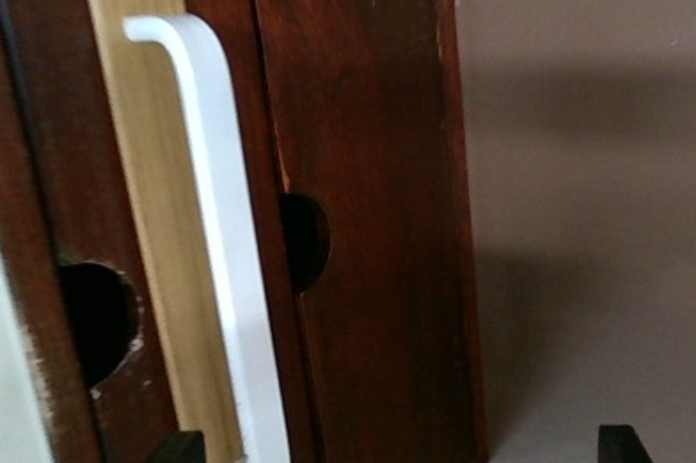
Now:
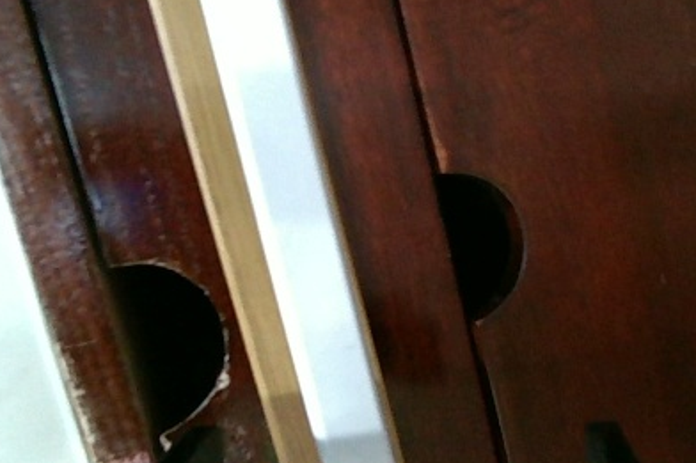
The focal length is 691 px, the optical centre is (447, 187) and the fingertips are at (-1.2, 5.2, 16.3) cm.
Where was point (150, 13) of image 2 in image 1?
[103, 78]
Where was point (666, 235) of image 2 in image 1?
[411, 230]
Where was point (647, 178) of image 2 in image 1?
[403, 193]
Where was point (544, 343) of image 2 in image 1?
[339, 306]
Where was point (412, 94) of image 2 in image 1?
[269, 139]
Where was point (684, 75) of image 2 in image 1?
[427, 128]
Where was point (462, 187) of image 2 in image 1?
[293, 202]
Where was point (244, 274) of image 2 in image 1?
[162, 267]
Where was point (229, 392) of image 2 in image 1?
[141, 353]
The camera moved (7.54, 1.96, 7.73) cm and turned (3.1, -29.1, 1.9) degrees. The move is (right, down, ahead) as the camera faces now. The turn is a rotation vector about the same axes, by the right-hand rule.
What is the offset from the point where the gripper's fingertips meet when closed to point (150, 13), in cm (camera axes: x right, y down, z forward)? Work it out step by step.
Match in image 1: (103, 78)
Lens distortion: small
Corrected for the turn = (103, 78) rotated by (-3.1, 29.1, -1.9) degrees = (477, 131)
Disparity in x = 477 - 150 = 327 px
Pixels from centre = 477 - 447 = 30 px
Depth = (focal length * move right - pixels from centre * move ahead) / disparity = (691 * 7.54 - 30 * 7.73) / 327 = (5210.14 - 231.9) / 327 = 4978.24 / 327 = 15.2 cm
Right of the camera = (x - centre x) * depth / focal length = (150 - 447) * 15.2 / 691 = -6.5 cm
Down from the camera = (y - centre y) * depth / focal length = (13 - 187) * 15.2 / 691 = -3.8 cm
From the fingertips = (right, down, depth) - fingertips = (-6.5, -3.8, 15.2) - (-1.2, 5.2, 16.3) = (-5.3, -9.0, -1.1) cm
Between the fingers? no
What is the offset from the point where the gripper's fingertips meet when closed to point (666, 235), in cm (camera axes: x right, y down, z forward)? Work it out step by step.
Match in image 1: (411, 230)
Lens distortion: small
Corrected for the turn = (411, 230) rotated by (-3.1, 29.1, -1.9) degrees = (789, 270)
Disparity in x = 789 - 666 = 123 px
Pixels from centre = 789 - 447 = 342 px
Depth = (focal length * move right - pixels from centre * move ahead) / disparity = (691 * 7.54 - 342 * 7.73) / 123 = (5210.14 - 2643.66) / 123 = 2566.48 / 123 = 20.9 cm
Right of the camera = (x - centre x) * depth / focal length = (666 - 447) * 20.9 / 691 = 6.6 cm
Down from the camera = (y - centre y) * depth / focal length = (235 - 187) * 20.9 / 691 = 1.5 cm
From the fingertips = (right, down, depth) - fingertips = (6.6, 1.5, 20.9) - (-1.2, 5.2, 16.3) = (7.8, -3.7, 4.6) cm
Between the fingers? no
